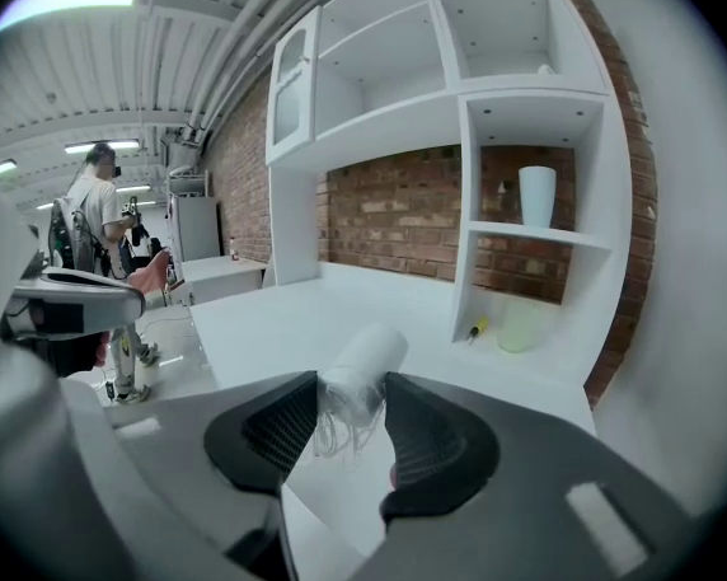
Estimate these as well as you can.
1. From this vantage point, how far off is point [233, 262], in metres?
1.43 m
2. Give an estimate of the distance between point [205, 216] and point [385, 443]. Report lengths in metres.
2.76 m
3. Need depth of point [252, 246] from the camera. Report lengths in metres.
1.55 m
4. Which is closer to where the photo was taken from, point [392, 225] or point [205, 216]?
point [392, 225]
